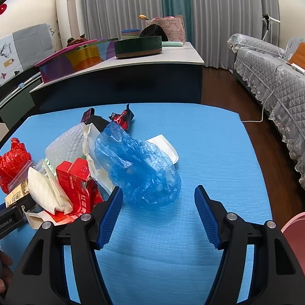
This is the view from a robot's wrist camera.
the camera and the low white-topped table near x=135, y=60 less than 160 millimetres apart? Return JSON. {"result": false}
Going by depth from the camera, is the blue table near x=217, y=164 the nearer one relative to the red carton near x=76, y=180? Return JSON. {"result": false}
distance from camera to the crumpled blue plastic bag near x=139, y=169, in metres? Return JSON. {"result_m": 0.129}
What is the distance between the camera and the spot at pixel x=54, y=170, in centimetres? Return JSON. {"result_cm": 20.5}
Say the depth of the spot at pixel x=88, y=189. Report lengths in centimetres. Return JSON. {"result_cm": 14.9}
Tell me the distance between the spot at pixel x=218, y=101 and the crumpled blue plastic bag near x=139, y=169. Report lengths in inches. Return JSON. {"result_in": 42.1}
